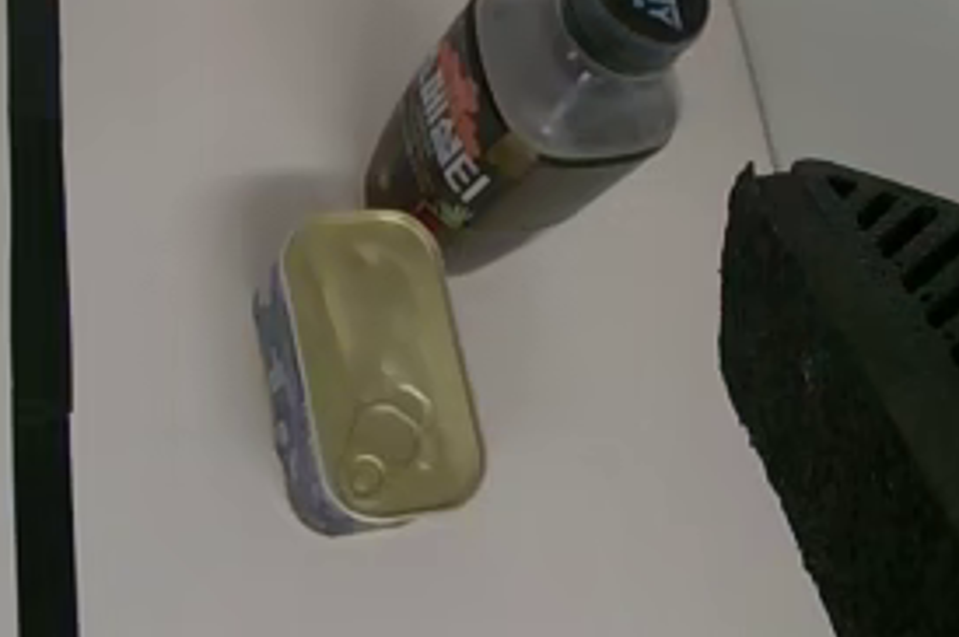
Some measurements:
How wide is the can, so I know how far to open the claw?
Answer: 63 mm
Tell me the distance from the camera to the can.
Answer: 429 mm
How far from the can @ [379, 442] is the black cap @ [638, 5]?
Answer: 157 mm
